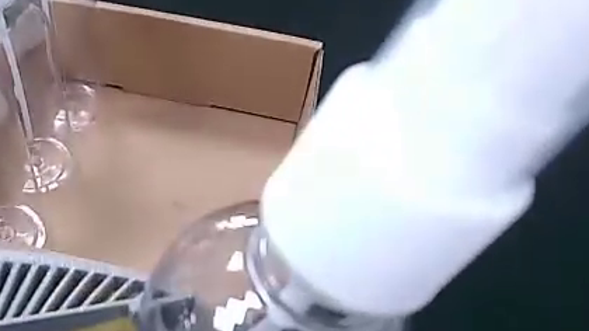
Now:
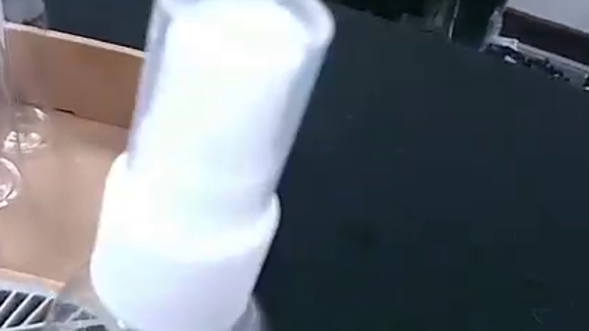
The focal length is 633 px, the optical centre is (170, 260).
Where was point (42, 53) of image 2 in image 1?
[90, 26]
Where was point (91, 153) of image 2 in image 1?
[146, 131]
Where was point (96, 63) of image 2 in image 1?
[146, 34]
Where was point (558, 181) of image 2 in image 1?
out of view
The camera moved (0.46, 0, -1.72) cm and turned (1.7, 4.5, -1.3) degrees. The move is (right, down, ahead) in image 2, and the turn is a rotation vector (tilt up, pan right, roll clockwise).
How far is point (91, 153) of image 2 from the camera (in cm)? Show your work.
Match in image 1: (146, 131)
Lens distortion: small
Without the rotation = (146, 131) rotated by (-1.7, -4.5, 1.3) degrees = (99, 149)
Shift in x = 99 - 91 = 8 px, too small to triangulate
Estimated depth ~ 34.9 cm
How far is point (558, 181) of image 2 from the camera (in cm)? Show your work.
Match in image 1: out of view, so can't triangulate
Estimated depth ~ 35.4 cm
